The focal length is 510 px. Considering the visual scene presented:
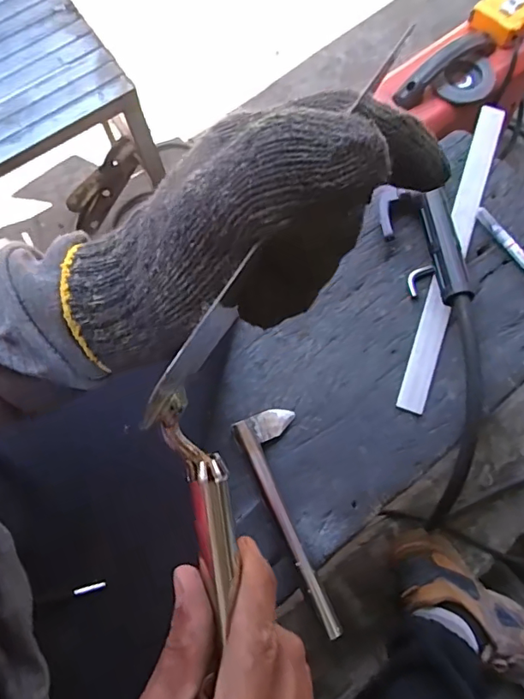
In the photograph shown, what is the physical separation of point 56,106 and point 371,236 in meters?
0.382

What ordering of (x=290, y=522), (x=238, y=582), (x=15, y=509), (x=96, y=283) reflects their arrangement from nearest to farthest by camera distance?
1. (x=96, y=283)
2. (x=238, y=582)
3. (x=15, y=509)
4. (x=290, y=522)

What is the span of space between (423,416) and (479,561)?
1.260 ft

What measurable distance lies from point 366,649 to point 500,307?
1.660 ft

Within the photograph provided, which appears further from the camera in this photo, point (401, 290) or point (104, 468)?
point (401, 290)

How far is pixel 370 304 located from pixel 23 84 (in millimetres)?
470

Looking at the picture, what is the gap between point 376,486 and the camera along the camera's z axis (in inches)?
18.38

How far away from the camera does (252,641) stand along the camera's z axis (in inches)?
8.70

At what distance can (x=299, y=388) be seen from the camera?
0.497m

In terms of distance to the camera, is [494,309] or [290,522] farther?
[494,309]

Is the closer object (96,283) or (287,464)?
(96,283)

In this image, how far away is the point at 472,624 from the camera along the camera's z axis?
619 millimetres

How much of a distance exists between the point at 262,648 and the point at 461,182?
0.503 m

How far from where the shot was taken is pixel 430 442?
1.577 ft

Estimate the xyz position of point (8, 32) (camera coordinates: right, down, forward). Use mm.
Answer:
(-304, -379, 615)

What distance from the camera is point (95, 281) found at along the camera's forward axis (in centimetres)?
20.4

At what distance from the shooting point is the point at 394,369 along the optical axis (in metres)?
0.499

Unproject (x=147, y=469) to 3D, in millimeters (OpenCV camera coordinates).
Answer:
(-88, 93, 397)

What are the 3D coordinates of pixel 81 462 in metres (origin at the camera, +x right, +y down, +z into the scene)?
(-0.136, 0.085, 0.388)

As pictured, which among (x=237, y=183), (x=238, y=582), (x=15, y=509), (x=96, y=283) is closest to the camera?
(x=237, y=183)

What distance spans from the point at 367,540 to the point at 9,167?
2.224 ft

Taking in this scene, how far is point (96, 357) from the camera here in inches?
8.69

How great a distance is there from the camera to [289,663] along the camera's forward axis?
9.24 inches
